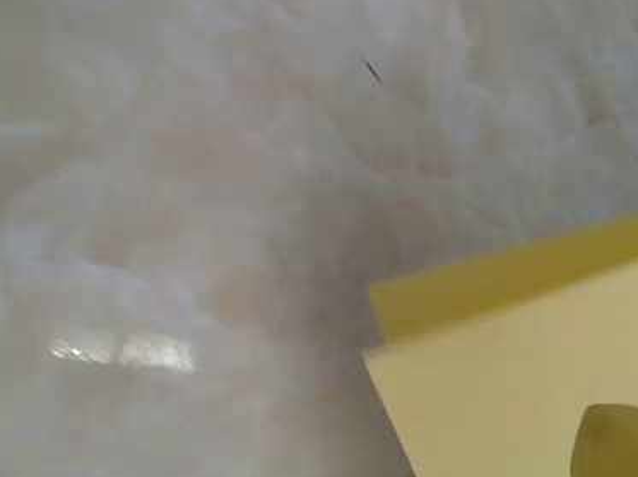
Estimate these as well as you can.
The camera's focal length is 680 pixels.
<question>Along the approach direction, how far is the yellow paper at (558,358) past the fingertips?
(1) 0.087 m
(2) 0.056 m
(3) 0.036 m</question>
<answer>2</answer>
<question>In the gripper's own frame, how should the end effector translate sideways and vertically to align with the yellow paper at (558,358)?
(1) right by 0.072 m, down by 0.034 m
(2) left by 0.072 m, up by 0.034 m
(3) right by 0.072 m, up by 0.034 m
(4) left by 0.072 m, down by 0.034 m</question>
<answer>1</answer>
